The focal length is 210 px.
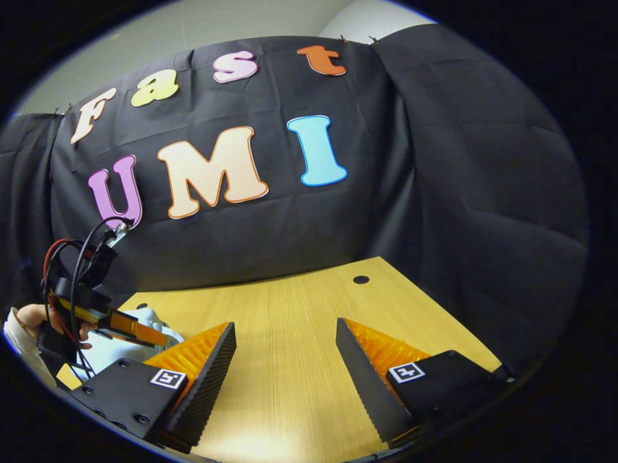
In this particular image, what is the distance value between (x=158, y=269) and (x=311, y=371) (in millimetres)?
733

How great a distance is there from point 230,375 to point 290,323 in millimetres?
234

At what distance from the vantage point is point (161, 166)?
60.4cm

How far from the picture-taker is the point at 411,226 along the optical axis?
84.5cm

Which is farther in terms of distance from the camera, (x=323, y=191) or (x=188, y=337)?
(x=323, y=191)

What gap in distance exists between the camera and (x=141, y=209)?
59.2 cm

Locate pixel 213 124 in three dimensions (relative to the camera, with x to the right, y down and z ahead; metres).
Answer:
(-0.353, -0.480, 0.641)

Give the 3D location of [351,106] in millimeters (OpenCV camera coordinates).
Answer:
(201, -607, 726)

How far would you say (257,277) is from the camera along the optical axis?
2.530 feet

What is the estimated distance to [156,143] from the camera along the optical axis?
0.589 metres

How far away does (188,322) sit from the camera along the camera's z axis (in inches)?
20.68

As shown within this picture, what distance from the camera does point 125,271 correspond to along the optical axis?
64.1 cm

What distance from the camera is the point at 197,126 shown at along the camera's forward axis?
628mm

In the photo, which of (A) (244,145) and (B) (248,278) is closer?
(A) (244,145)

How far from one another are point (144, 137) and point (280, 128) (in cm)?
58.0

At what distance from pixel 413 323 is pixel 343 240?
0.457 meters
